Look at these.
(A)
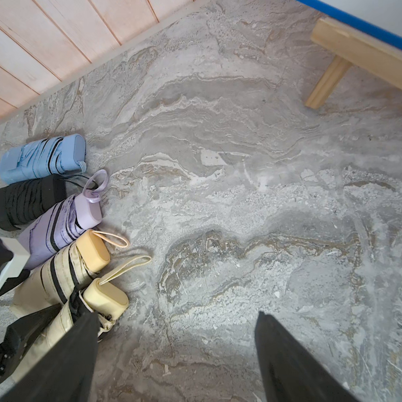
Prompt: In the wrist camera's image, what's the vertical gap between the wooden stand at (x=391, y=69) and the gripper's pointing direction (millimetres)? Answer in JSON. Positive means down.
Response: {"down_mm": -93}

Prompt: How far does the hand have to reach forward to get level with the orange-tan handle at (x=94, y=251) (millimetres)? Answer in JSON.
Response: {"value_mm": 178}

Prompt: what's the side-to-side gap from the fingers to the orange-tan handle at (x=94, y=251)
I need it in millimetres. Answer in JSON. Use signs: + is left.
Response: {"left_mm": 116}

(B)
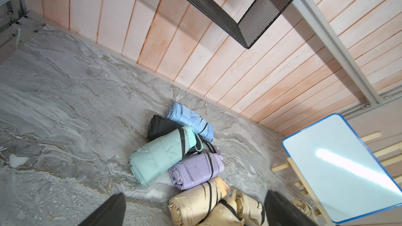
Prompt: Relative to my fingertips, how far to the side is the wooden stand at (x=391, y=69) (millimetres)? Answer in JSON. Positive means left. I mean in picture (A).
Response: {"left_mm": -150}

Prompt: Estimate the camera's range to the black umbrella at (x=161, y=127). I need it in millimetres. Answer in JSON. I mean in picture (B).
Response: {"value_mm": 357}

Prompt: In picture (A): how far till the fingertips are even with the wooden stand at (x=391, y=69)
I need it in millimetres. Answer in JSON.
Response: {"value_mm": 119}

